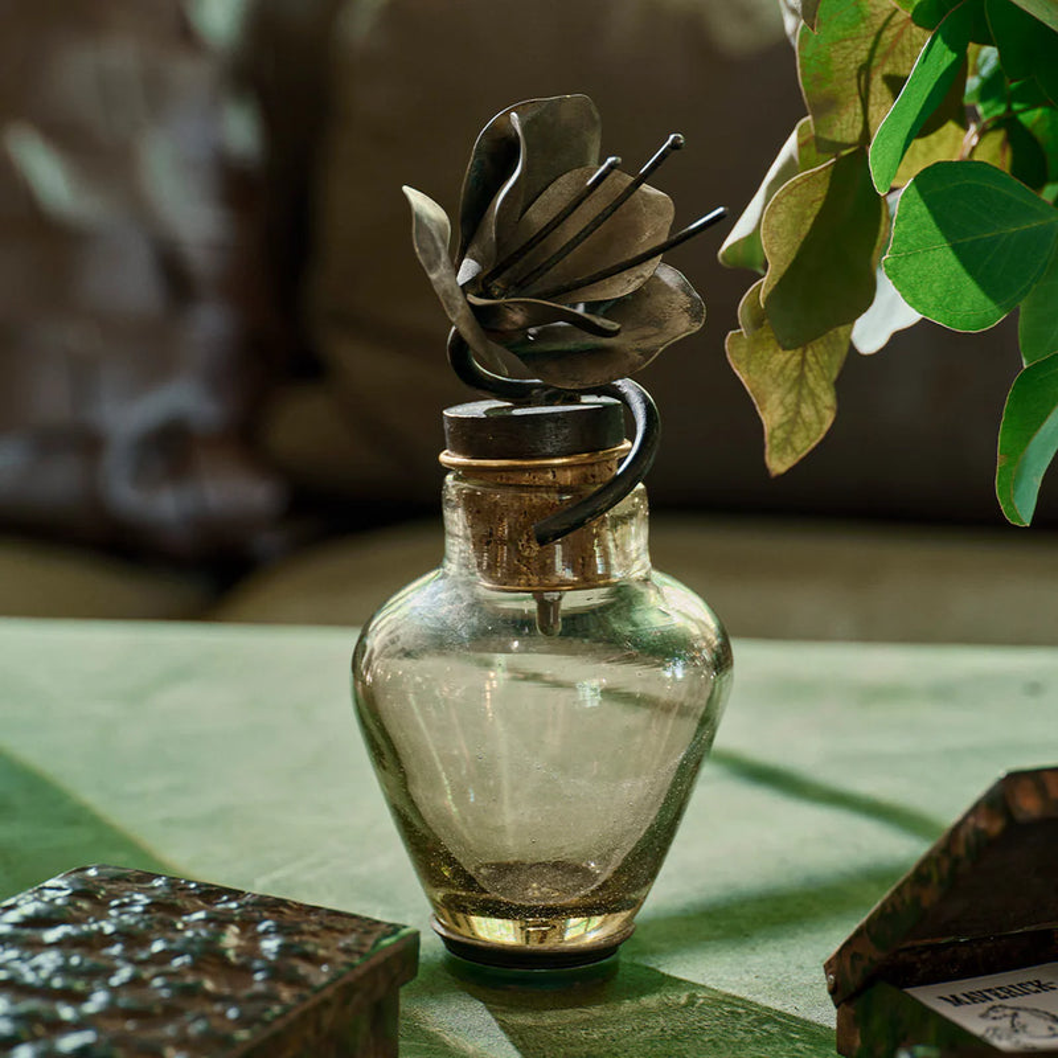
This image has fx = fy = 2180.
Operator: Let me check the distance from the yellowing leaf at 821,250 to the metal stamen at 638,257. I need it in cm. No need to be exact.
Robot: About 6 cm
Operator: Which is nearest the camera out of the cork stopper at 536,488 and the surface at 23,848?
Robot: The cork stopper at 536,488
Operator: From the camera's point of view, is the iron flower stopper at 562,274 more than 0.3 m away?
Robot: Yes
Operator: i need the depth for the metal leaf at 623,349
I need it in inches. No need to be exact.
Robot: About 25 in
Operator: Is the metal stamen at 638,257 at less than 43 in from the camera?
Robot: Yes
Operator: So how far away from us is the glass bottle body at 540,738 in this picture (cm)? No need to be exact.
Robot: About 66 cm
